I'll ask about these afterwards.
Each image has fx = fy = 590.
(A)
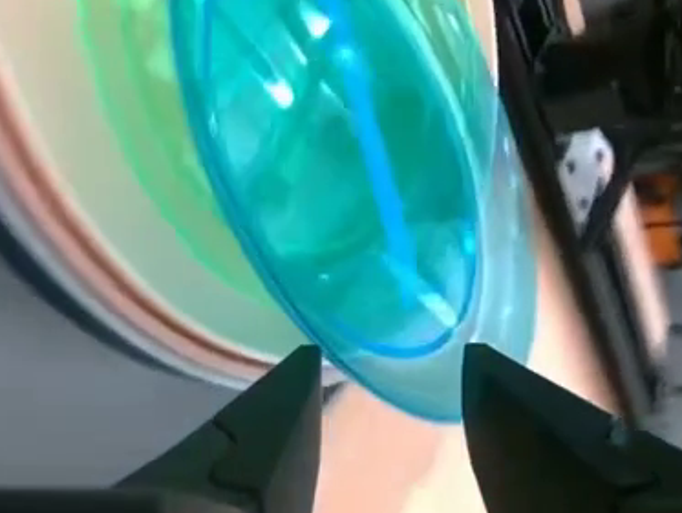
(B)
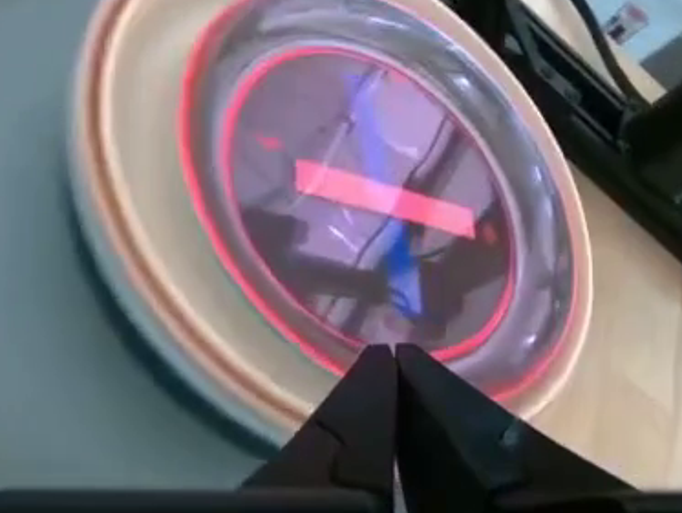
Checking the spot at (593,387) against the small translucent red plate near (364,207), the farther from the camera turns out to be the spot at (593,387).
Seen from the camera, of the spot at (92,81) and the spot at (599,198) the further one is the spot at (599,198).
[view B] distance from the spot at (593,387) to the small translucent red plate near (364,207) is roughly 6 inches
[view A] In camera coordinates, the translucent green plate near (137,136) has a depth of 6 inches.
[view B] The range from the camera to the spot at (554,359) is 7 inches.
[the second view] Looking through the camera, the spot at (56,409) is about 6 inches away.
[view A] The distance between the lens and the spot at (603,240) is 16 inches.
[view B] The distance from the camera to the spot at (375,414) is 3 inches.
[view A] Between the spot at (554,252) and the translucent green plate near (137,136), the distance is 12 inches.
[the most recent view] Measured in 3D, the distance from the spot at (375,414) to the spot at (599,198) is 11 inches.
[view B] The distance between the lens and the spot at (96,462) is 6 inches.
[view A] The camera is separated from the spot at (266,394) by 3 inches.
